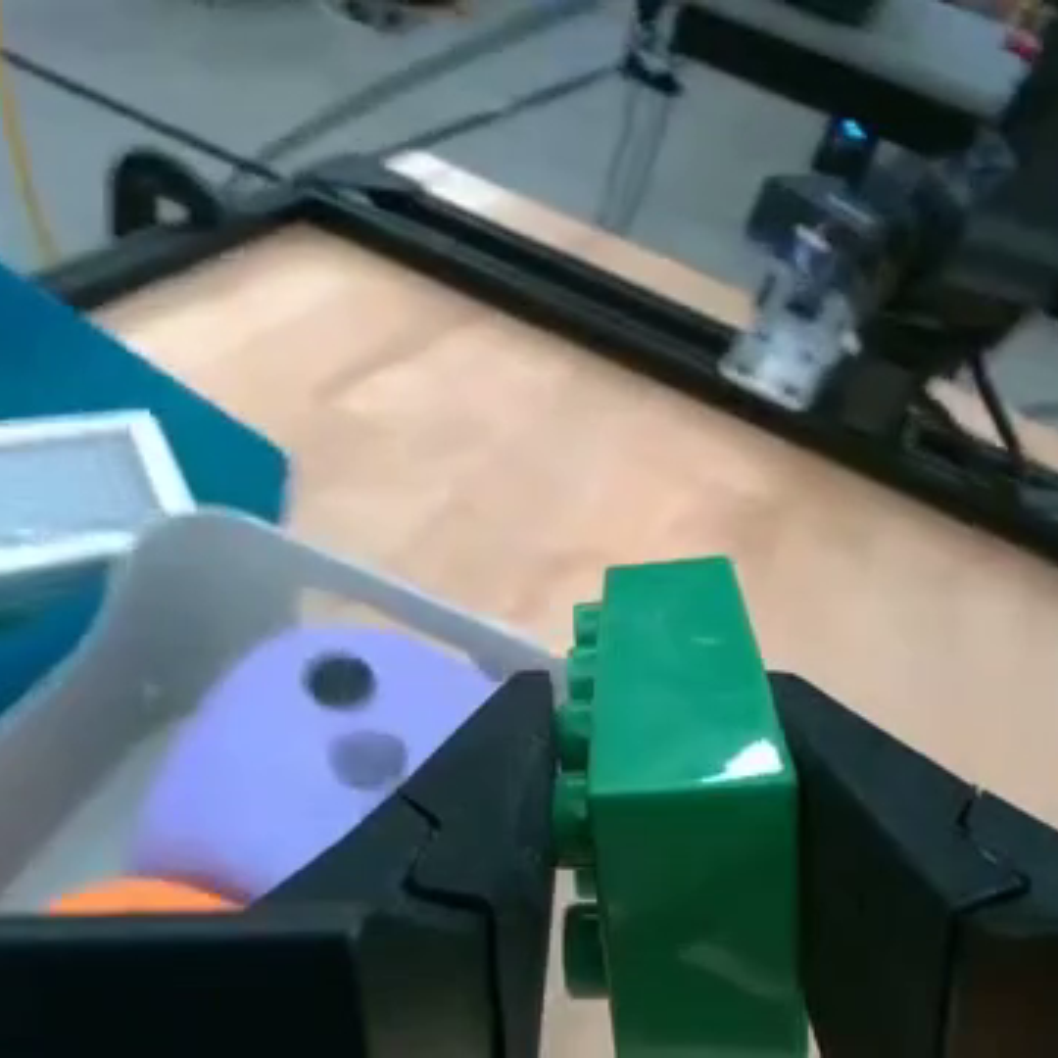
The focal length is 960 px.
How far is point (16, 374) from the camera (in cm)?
37.3
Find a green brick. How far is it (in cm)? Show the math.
Position in the image: (674, 747)
Edges: (556, 814), (797, 805)
Span in the image = sqrt((797 - 556)^2 + (814 - 805)^2) = 241 px
Actual span: about 2.1 cm
Distance from the camera = focal length * actual span / span in the image = 960 * 2.1 / 241 = 8.4 cm
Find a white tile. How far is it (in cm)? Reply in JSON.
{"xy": [7, 483], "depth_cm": 28.3}
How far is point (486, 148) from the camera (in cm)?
317.6
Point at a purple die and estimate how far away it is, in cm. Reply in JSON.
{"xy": [315, 733], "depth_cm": 21.6}
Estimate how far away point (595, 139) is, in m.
3.510
